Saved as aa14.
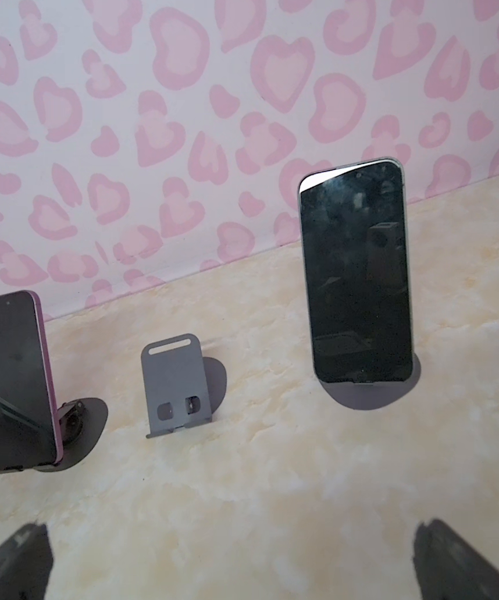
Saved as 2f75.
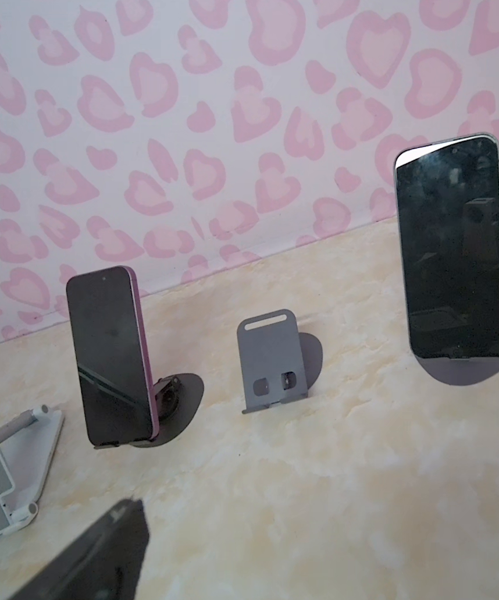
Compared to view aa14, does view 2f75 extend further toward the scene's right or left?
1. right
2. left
2
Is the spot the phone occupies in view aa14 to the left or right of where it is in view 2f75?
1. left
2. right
1
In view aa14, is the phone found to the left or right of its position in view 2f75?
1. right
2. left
2
